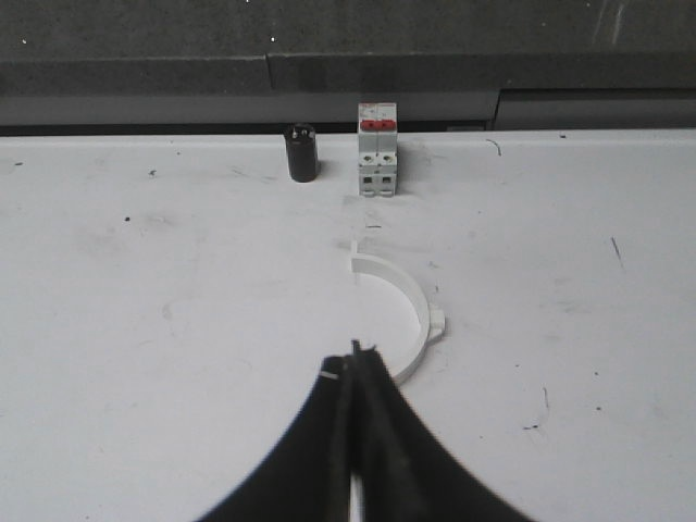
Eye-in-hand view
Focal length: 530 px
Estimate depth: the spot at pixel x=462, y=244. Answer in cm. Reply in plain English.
It's roughly 47.3 centimeters from the lens.

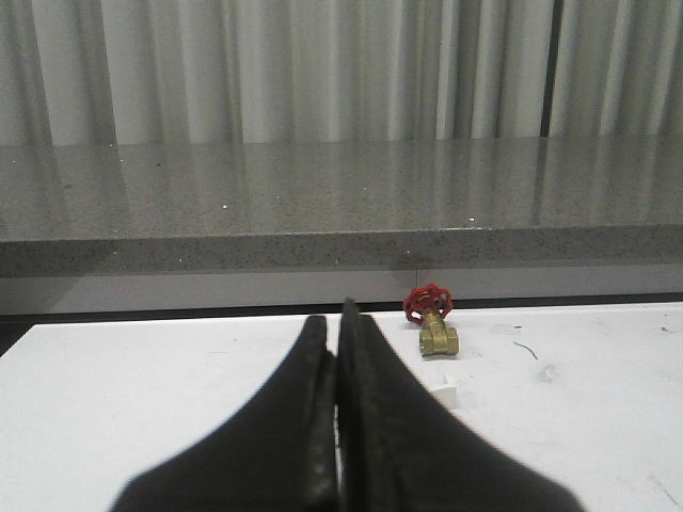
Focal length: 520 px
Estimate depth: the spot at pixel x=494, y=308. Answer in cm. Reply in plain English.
It's roughly 59.6 centimeters from the lens.

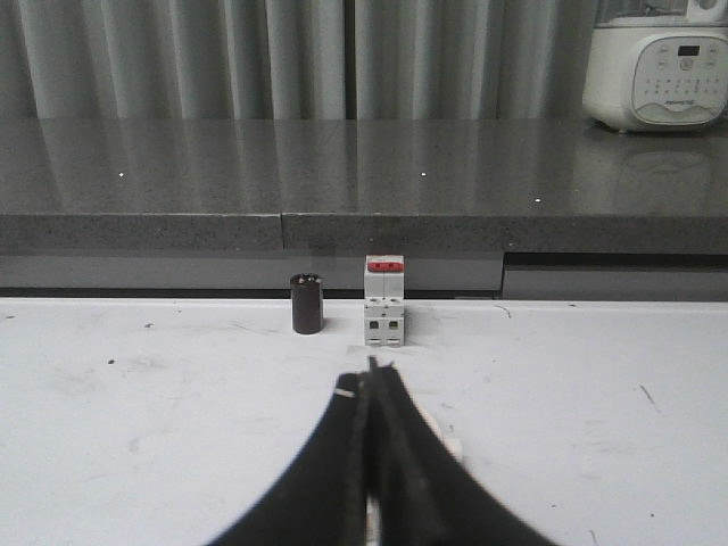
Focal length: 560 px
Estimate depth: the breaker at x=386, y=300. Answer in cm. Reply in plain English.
It's roughly 49.7 centimeters from the lens.

